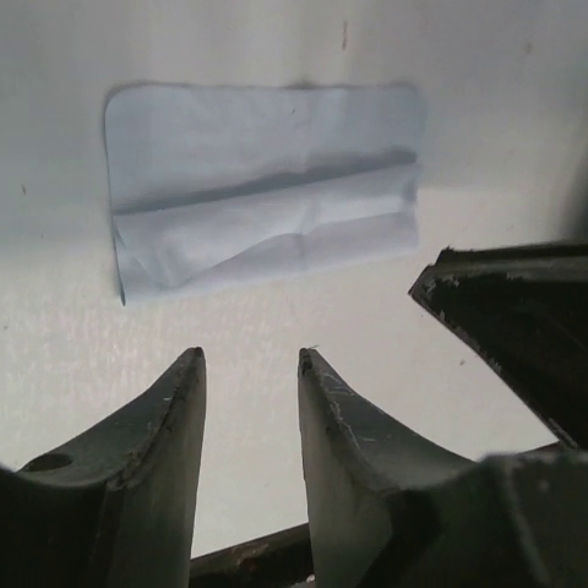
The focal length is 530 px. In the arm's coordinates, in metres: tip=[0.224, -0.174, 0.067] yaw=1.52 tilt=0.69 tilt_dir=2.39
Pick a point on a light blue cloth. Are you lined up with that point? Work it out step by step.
Light blue cloth: at (266, 177)
Where the gripper would land if it went straight down: (176, 292)
Offset right in the picture ≈ 0.039 m
Offset up in the picture ≈ 0.040 m
Picture right, in the arm's axes = (cos(yaw), sin(yaw)) = (cos(1.52), sin(1.52)) = (0.051, 0.999)
Picture up, in the arm's axes = (-sin(yaw), cos(yaw)) = (-0.999, 0.051)
Move = offset right × picture right + offset up × picture up = 0.039 × (0.051, 0.999) + 0.040 × (-0.999, 0.051) = (-0.038, 0.041) m
Target = tip + move = (0.224, -0.174) + (-0.038, 0.041) = (0.186, -0.133) m
Length of the move = √((-0.038)² + 0.041²) = 0.056 m
Lined up (within 0.02 m)? 0.056 ≥ 0.02, so no
